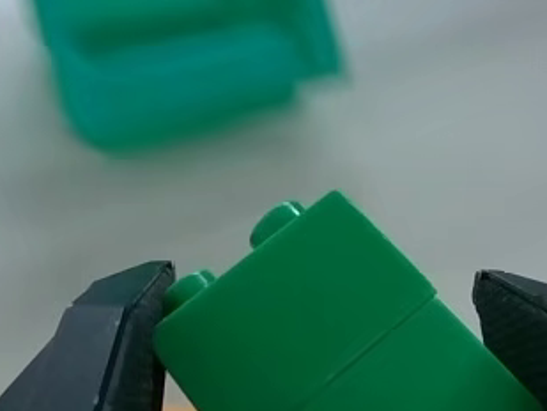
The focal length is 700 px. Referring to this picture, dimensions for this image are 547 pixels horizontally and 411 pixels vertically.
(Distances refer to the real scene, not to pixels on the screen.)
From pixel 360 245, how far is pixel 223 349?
22mm

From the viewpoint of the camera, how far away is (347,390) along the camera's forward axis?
8.2 centimetres

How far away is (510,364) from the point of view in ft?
0.29

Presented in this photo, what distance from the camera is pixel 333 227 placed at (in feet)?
0.30

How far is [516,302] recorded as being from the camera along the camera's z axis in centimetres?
9.1

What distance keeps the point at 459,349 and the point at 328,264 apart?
0.75 inches

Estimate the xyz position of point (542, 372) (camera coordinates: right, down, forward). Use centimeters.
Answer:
(3.1, 1.9, 8.0)

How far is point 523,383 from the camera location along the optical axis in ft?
0.28

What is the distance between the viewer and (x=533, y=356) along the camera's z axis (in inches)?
3.27

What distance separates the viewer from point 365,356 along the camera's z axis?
83mm

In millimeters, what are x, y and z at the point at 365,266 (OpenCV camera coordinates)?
(12, 8, 88)

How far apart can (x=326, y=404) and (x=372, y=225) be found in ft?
0.08

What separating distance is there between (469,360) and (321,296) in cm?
1.9

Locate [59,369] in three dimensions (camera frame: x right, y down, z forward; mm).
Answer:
(-22, 17, 70)

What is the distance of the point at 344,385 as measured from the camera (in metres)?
0.08

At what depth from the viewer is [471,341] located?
0.269 feet
